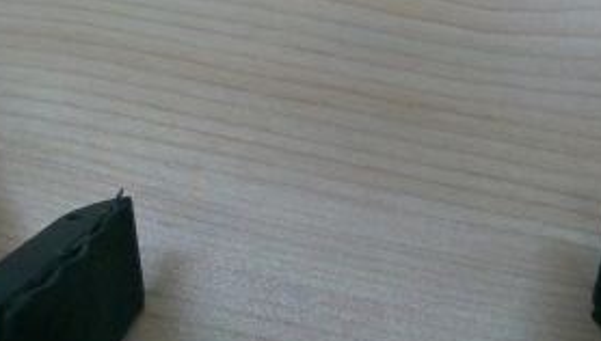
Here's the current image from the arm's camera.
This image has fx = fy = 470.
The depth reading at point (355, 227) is 10.5 cm.
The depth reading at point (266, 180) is 11.1 cm.
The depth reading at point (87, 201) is 11.1 cm.
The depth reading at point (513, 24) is 13.0 cm.
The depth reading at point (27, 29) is 13.6 cm.
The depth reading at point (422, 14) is 13.3 cm.
